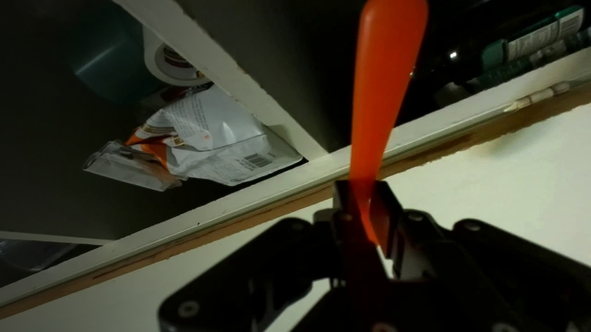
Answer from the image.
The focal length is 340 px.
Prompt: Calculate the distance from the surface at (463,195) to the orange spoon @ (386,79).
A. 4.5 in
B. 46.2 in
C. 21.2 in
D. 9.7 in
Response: D

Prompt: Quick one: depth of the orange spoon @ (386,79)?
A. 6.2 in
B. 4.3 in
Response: B

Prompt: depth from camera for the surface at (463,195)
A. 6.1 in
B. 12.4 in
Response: B

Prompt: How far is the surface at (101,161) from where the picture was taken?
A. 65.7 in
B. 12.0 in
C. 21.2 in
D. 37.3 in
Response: B

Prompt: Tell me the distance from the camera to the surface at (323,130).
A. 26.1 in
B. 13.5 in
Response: B

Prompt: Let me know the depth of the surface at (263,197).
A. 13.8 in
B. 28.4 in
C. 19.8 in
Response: A

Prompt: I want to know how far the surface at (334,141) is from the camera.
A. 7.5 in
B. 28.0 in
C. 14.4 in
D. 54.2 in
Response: C

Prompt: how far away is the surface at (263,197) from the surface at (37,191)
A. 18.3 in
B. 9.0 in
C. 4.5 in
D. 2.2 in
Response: B

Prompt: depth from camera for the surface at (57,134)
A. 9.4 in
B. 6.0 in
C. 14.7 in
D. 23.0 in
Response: C

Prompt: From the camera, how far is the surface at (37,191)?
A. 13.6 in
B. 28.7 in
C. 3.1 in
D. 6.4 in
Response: A

